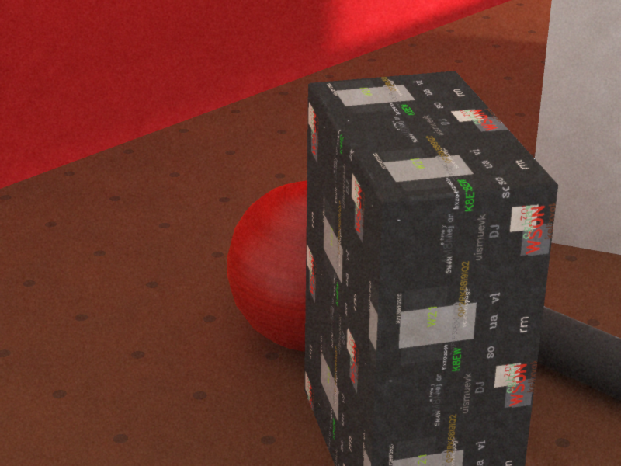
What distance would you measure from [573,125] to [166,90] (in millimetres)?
330

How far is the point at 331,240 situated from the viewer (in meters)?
0.488

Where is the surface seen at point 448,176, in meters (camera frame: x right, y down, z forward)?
(0.046, -0.019, 0.428)

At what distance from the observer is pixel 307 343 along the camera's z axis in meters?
0.552

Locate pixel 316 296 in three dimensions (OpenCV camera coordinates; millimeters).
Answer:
(2, 26, 525)

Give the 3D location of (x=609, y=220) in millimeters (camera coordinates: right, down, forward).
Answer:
(156, -6, 673)

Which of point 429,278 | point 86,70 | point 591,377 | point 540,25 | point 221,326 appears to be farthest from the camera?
point 540,25

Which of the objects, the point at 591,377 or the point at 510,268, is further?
the point at 591,377

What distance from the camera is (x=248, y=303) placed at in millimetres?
570

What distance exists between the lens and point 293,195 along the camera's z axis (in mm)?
574

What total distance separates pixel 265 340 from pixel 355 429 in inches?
5.10

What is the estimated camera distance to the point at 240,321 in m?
0.619

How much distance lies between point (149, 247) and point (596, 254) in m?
0.236

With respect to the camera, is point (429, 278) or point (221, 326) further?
point (221, 326)

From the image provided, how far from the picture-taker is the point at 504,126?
46.4 cm

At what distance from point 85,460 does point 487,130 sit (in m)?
0.213

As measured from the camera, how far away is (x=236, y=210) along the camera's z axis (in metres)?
0.718

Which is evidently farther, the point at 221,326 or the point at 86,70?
the point at 86,70

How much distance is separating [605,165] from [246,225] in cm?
20.1

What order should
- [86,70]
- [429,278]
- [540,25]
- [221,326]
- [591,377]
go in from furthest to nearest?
[540,25] → [86,70] → [221,326] → [591,377] → [429,278]

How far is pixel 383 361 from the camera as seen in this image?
44.4cm

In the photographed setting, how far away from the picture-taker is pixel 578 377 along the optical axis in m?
0.568

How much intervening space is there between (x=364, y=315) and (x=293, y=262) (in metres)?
0.107
